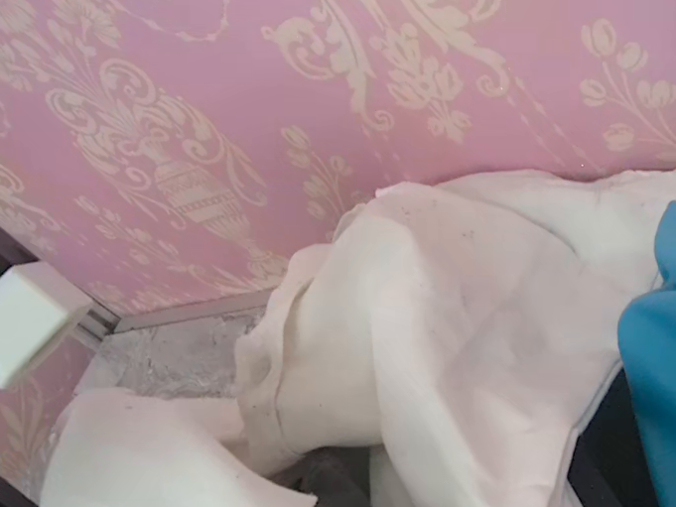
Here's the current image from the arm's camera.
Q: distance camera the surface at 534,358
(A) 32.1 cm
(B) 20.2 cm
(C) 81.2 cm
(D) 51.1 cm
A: (A) 32.1 cm
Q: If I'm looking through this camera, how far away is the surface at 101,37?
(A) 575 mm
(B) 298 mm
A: (A) 575 mm
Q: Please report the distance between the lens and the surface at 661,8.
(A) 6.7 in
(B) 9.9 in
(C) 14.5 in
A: (C) 14.5 in
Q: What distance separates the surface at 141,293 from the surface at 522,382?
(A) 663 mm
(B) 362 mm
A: (A) 663 mm
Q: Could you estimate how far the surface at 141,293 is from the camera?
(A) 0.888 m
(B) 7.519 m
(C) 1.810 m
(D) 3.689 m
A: (A) 0.888 m
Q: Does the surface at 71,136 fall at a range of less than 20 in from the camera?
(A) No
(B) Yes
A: (A) No
